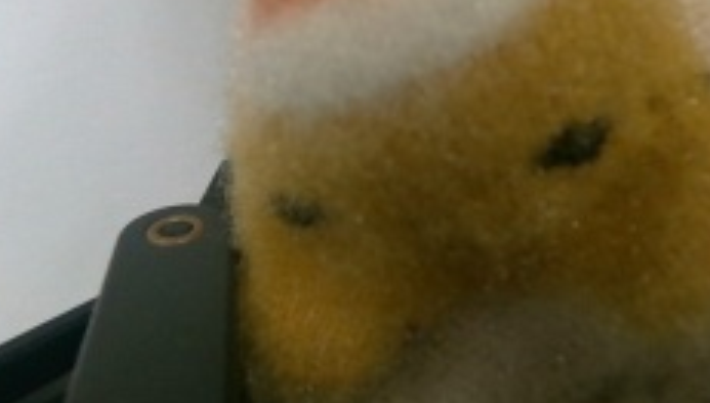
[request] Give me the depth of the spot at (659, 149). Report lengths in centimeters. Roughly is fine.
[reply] 6 centimeters, roughly.
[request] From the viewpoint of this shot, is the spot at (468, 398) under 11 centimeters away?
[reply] Yes
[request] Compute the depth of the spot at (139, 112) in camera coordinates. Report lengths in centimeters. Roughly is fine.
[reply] About 15 centimeters.
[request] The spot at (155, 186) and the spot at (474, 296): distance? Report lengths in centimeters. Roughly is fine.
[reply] My estimate is 10 centimeters.
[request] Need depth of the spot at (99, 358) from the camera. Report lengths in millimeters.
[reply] The spot at (99, 358) sits about 64 millimeters away.
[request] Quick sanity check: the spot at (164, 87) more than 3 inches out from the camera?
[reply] Yes
